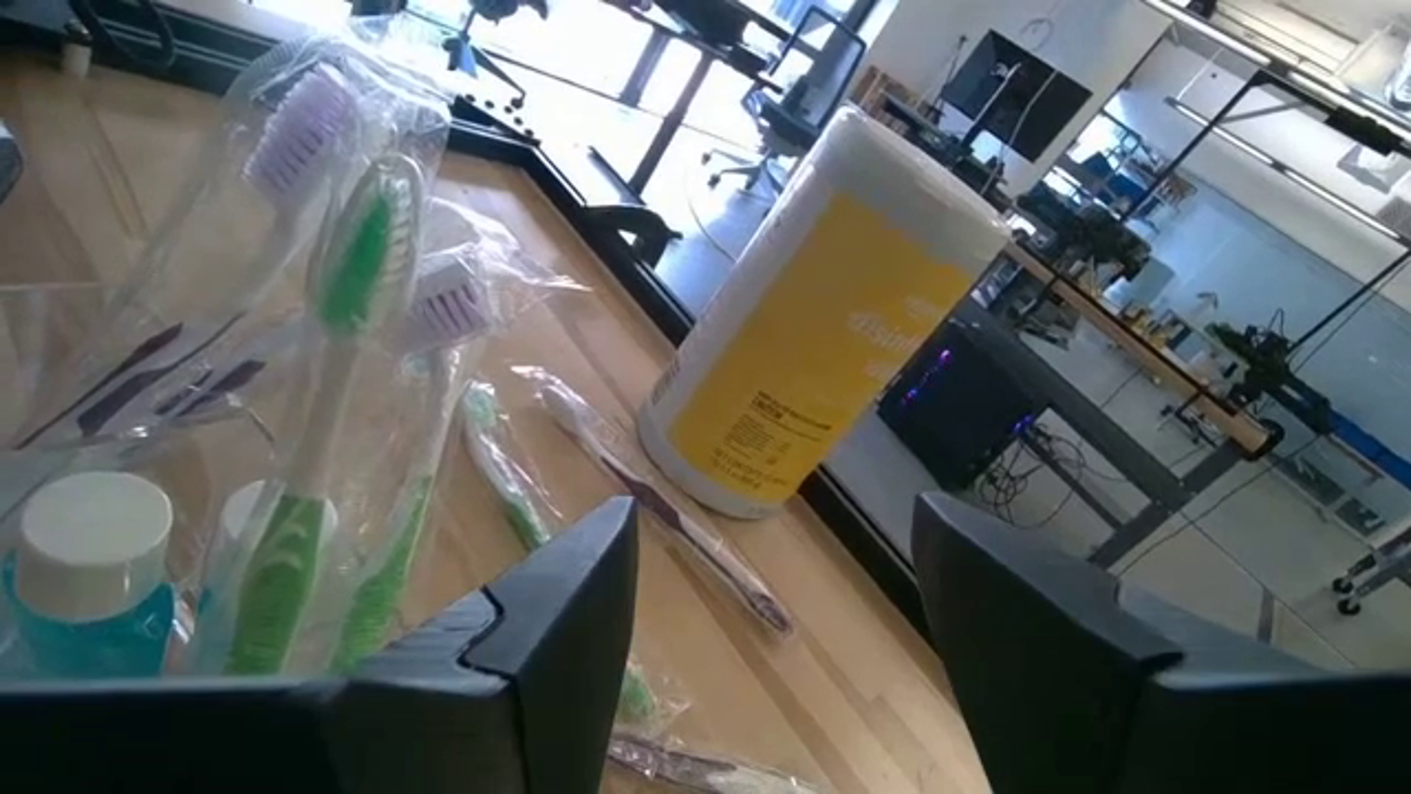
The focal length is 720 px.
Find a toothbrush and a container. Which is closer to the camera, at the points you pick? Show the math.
Toothbrush: pixel (565, 406), depth ≈ 40.0 cm
Container: pixel (874, 245), depth ≈ 33.5 cm
Comparison: 33.5 < 40.0
Closer to the camera: container
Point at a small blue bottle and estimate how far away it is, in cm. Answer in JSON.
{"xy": [91, 596], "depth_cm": 12.7}
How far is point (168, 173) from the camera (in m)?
0.37
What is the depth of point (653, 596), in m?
0.33
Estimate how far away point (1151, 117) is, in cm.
415.9
